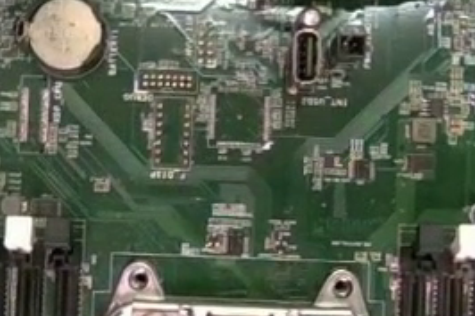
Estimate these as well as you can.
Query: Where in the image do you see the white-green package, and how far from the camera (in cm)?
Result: No white-green package in view
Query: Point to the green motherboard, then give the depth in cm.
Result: (238, 141), 20 centimeters
